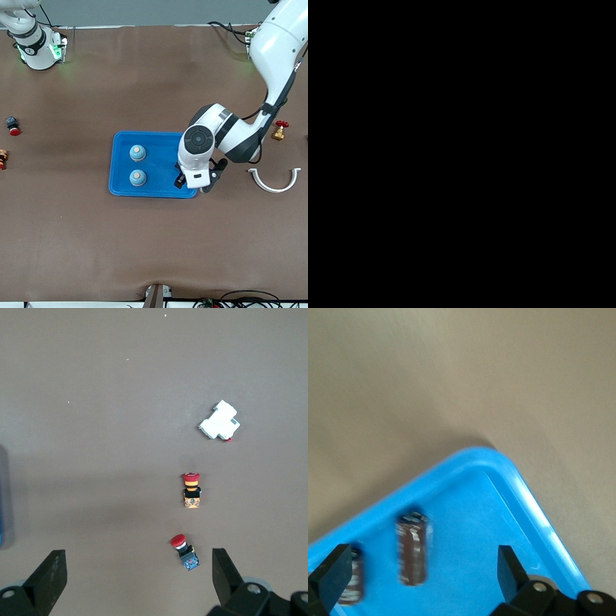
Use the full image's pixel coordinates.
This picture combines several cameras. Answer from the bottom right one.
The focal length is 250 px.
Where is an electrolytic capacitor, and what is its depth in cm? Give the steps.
Position in the image: (413, 548)
Edge pixels: (412, 512), (412, 586)
Size in pixels = 586 - 512 = 74 px
True size ≈ 6.7 cm
Depth = focal length × true size / size in pixels = 250 × 6.7 / 74 = 22.6 cm
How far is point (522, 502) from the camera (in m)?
0.21
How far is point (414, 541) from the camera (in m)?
0.22
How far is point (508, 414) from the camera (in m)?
0.23
